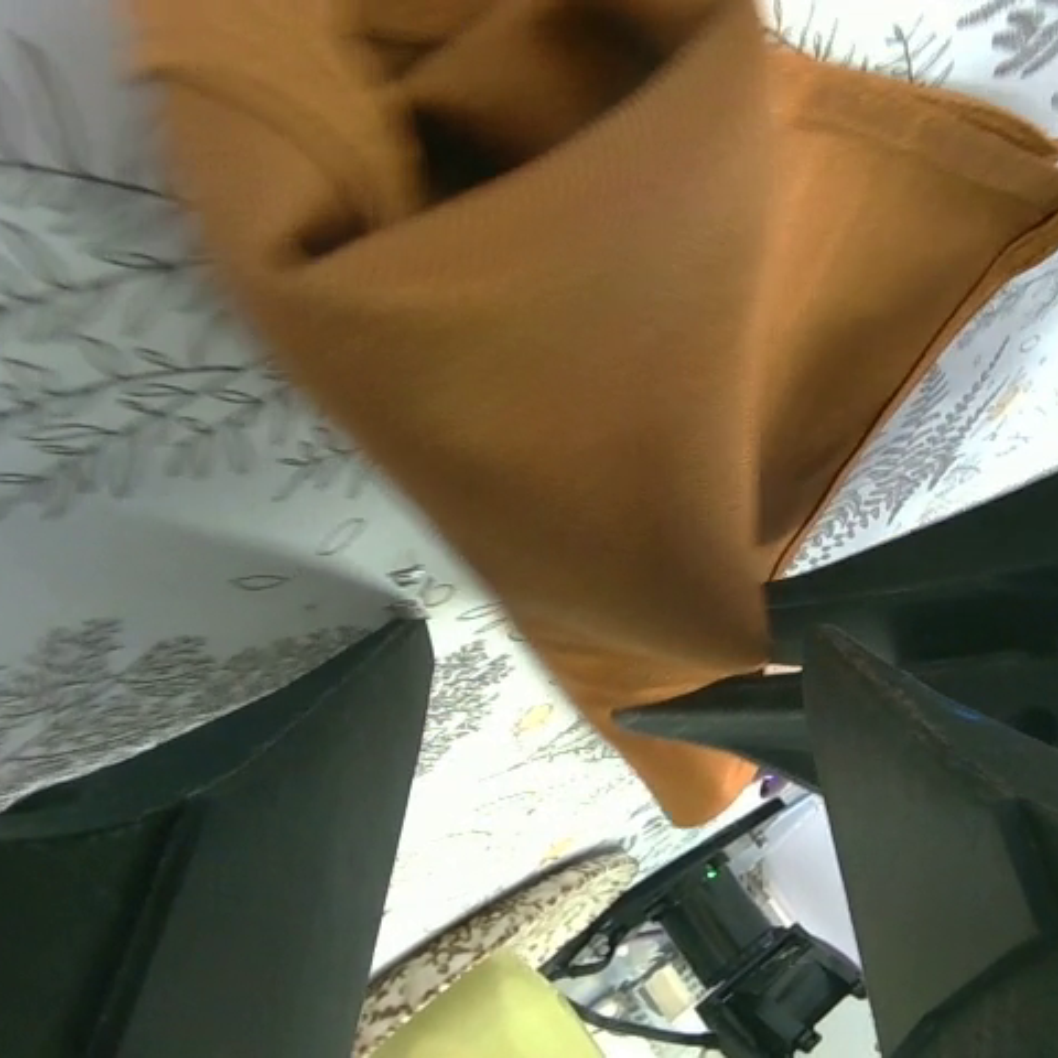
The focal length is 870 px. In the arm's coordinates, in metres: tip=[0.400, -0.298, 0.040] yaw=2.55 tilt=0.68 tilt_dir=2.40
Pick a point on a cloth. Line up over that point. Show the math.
Cloth: pixel (609, 265)
Going straight down, the gripper lands at: (582, 608)
Error right in the image ≈ 0.007 m
Error up in the image ≈ 0.070 m
Image right, in the arm's axes = (cos(yaw), sin(yaw)) = (cos(2.55), sin(2.55)) = (-0.830, 0.558)
Image up, in the arm's axes = (-sin(yaw), cos(yaw)) = (-0.558, -0.830)
Move = error right × image right + error up × image up = 0.007 × (-0.830, 0.558) + 0.070 × (-0.558, -0.830) = (-0.045, -0.054) m
New position = tip + move = (0.400, -0.298) + (-0.045, -0.054) = (0.355, -0.352) m
Length of the move = √((-0.045)² + (-0.054)²) = 0.070 m
Lined up to begin with (within 0.02 m)? 0.070 ≥ 0.02, so no
